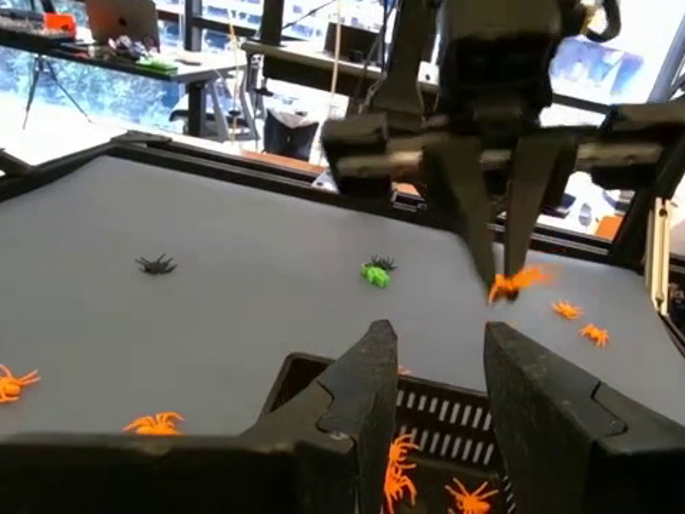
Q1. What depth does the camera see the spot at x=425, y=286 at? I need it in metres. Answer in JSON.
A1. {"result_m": 0.487}

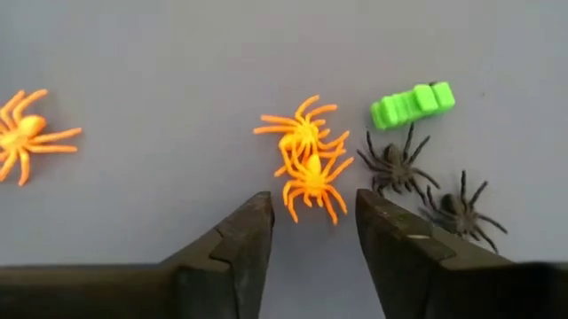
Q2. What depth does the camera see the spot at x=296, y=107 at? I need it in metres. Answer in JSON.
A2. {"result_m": 0.112}

